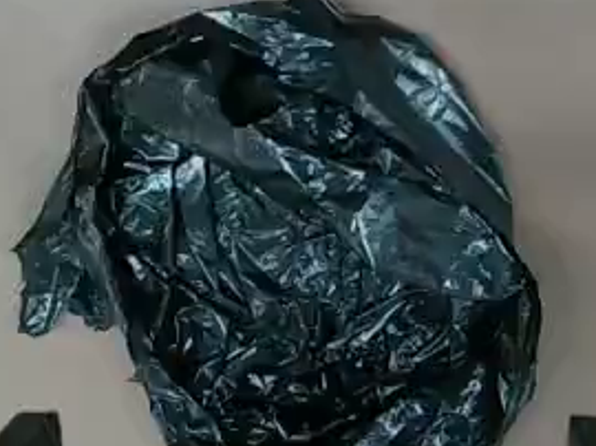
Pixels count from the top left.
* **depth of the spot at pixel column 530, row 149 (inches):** 23.0
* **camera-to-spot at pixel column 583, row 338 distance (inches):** 24.9
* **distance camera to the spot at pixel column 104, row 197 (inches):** 23.3
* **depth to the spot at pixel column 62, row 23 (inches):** 22.6
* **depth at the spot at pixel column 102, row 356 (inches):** 26.1
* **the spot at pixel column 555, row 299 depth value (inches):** 24.5
